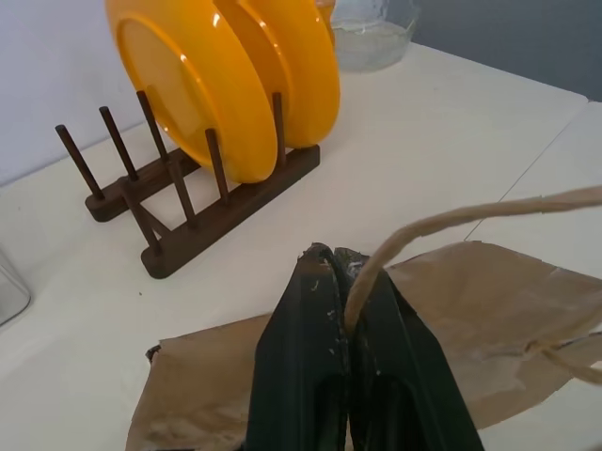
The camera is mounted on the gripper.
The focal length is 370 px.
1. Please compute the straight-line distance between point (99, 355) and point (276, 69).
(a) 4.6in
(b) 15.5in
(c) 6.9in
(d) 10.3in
d
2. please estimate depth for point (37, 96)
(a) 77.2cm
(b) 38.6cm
b
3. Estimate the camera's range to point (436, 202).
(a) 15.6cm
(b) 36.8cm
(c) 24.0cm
b
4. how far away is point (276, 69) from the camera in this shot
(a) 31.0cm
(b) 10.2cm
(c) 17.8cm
a
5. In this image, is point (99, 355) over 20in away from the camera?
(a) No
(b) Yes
a
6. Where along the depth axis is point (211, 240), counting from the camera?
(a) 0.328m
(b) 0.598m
a
